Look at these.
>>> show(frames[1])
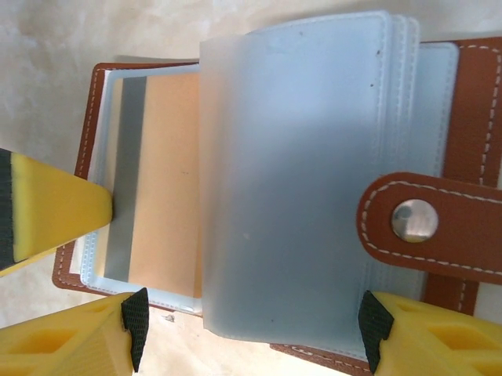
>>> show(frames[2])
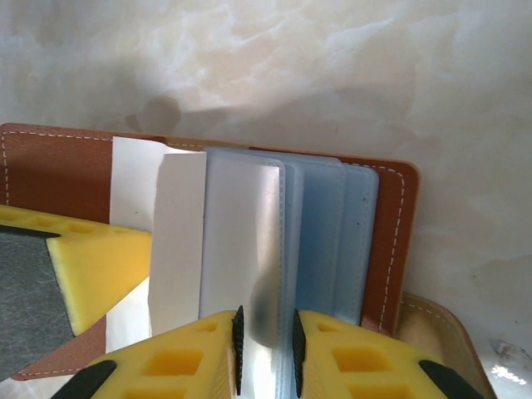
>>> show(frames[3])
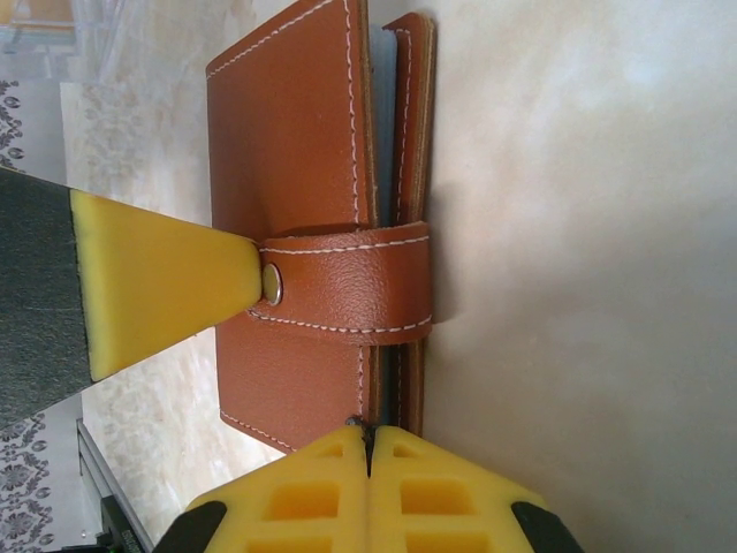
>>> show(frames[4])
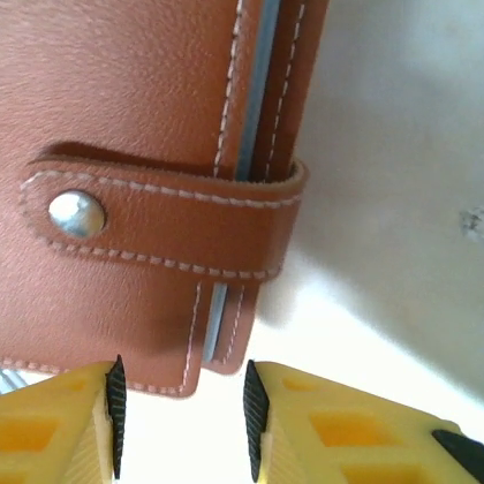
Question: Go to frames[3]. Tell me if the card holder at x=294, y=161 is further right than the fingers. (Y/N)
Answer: N

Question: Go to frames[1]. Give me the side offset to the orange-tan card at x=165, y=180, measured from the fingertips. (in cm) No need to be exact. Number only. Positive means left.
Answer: 3

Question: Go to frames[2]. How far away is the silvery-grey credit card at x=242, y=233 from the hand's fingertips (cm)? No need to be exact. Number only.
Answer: 3

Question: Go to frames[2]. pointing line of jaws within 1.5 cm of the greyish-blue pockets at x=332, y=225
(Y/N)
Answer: N

